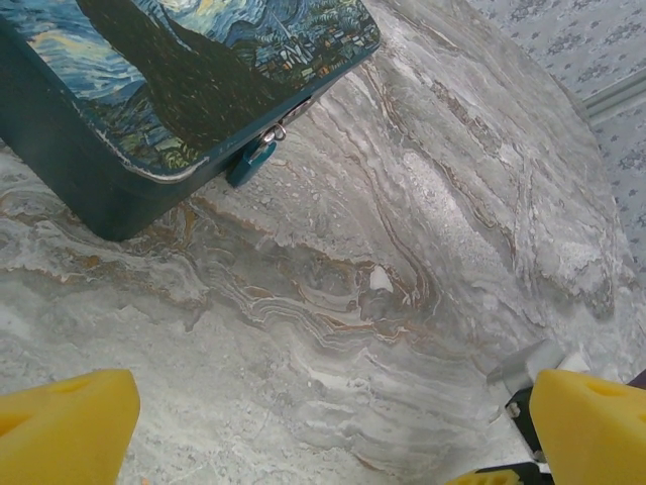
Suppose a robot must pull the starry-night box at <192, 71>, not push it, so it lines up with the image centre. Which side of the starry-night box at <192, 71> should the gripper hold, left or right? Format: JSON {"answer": "right"}
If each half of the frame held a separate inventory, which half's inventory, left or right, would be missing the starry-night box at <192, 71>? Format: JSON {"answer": "right"}
